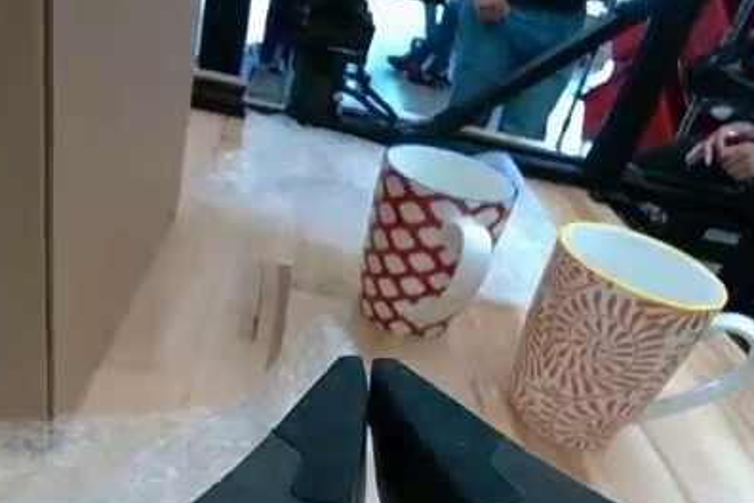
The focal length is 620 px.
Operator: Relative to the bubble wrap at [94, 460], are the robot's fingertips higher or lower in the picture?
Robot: In the picture, the robot's fingertips appear higher than the bubble wrap at [94, 460].
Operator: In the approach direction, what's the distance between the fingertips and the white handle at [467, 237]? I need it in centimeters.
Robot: 22.5 centimeters.
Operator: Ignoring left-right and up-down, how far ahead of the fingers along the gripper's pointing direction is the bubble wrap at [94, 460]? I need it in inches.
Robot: Estimated 4.7 inches.
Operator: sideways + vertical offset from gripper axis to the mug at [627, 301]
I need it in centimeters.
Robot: To line the gripper up with the mug at [627, 301] in its own frame, it should move 13.3 centimeters to the right and 5.0 centimeters down.
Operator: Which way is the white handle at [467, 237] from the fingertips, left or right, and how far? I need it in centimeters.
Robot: From here, 7.0 centimeters to the right.
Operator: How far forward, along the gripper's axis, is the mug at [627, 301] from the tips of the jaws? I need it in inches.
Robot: Around 6.6 inches forward.
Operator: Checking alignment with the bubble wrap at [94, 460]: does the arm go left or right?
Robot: It's left for the bubble wrap at [94, 460].
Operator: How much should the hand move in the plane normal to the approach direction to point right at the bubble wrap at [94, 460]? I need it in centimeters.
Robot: Go 10.4 centimeters to the left and 10.2 centimeters down.
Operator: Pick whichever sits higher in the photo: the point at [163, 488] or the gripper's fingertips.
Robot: The gripper's fingertips are higher in the photo.
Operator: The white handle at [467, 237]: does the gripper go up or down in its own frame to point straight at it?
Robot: The gripper should go down.
